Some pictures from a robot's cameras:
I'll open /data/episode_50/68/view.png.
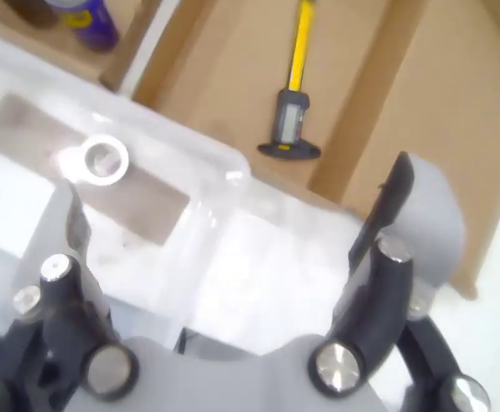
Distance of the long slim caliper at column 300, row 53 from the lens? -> 319 mm
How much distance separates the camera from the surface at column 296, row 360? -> 64 mm
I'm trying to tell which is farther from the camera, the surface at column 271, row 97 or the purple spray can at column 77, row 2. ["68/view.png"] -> the surface at column 271, row 97
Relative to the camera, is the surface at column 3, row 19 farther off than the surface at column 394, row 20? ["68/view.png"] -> nope
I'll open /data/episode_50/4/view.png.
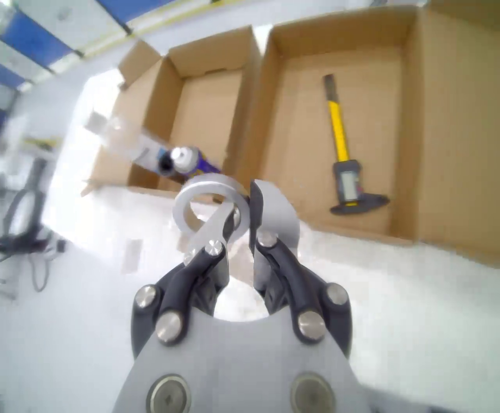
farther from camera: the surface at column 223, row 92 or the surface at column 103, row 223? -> the surface at column 103, row 223
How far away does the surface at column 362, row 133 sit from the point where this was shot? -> 275 mm
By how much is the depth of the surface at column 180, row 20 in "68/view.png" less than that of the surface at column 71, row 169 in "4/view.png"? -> 371 mm
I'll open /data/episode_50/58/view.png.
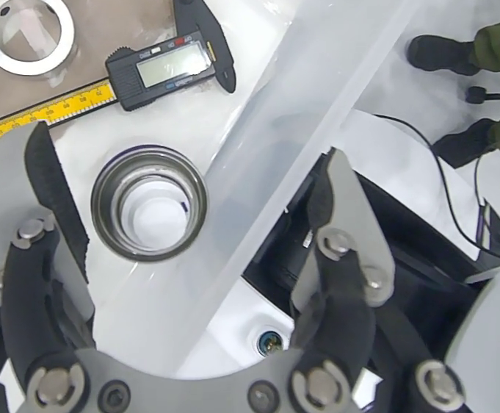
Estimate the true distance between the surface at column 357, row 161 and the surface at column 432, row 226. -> 210 mm
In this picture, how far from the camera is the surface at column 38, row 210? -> 93 mm
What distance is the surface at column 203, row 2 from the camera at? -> 194 mm
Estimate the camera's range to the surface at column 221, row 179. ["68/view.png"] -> 329 mm
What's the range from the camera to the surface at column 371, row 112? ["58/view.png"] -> 1099 mm
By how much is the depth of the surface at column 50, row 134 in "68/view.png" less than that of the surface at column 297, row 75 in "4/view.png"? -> 55 mm
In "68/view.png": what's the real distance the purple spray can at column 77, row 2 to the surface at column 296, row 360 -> 260 mm
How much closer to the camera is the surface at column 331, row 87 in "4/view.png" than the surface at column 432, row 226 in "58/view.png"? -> 465 mm
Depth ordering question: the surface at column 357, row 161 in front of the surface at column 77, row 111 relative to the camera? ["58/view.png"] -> nope
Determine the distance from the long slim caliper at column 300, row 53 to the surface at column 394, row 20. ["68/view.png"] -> 121 mm
